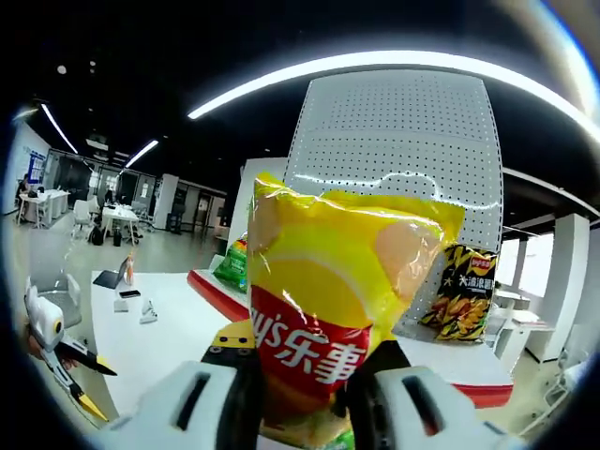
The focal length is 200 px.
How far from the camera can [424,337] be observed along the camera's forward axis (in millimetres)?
300

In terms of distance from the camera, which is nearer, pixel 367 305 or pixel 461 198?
pixel 367 305

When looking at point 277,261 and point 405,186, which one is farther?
point 405,186

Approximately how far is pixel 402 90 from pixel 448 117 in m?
0.19

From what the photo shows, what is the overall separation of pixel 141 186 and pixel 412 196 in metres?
8.04

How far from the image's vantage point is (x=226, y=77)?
1.72m

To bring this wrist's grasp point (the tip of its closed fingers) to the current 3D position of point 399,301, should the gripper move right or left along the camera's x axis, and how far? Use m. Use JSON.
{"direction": "right", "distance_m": 0.023}

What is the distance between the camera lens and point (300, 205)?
8.2 centimetres

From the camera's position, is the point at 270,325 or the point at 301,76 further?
the point at 301,76

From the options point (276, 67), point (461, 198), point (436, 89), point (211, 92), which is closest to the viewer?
point (461, 198)

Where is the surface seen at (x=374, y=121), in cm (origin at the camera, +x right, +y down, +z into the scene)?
(20.8, -32.9, 53.9)

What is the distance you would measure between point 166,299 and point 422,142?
1642mm

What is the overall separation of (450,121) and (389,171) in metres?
0.27

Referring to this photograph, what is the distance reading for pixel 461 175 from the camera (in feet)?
1.30

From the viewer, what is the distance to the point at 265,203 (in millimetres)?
93

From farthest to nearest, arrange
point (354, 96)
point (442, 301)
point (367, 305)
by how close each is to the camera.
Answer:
point (354, 96) → point (442, 301) → point (367, 305)

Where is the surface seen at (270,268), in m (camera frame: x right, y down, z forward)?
(-0.015, 0.016, 0.073)

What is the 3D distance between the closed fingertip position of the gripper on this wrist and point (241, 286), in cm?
30.4

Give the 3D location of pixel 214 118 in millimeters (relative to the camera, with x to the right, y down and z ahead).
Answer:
(-1514, -1713, 2569)

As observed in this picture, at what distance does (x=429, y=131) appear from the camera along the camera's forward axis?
446 mm

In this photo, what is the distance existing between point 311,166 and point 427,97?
0.47 m

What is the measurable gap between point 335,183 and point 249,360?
562mm

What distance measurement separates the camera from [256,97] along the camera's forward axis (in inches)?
81.16

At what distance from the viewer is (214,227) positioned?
567.3 cm

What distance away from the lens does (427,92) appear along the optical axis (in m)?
0.45

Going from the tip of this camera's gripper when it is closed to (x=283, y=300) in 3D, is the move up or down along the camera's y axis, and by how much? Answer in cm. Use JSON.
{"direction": "up", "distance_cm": 2.9}

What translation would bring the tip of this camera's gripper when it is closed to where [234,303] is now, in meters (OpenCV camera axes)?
(-0.144, 0.085, 0.191)
